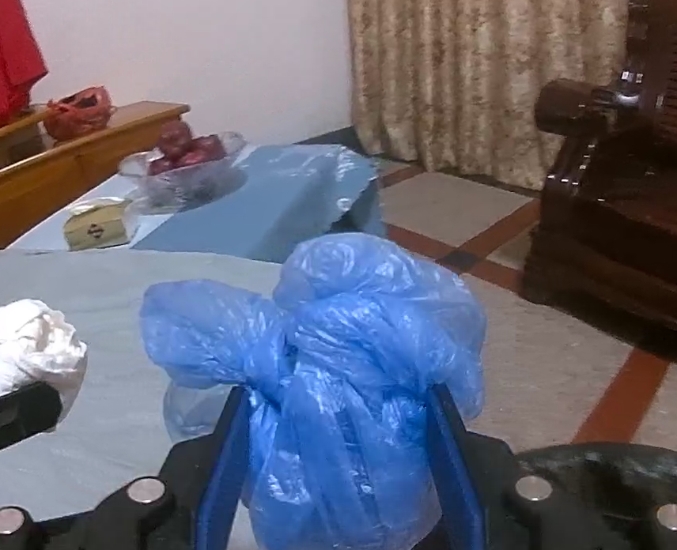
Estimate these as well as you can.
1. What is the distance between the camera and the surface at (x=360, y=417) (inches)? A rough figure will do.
4 inches
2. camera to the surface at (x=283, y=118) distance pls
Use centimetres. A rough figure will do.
239 centimetres
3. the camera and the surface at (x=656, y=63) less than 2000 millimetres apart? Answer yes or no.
yes
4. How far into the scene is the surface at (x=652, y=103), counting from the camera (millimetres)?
1325 millimetres
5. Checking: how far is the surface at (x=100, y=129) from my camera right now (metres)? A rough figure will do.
1.43 metres
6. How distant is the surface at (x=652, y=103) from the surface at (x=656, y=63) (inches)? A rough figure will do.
6 inches
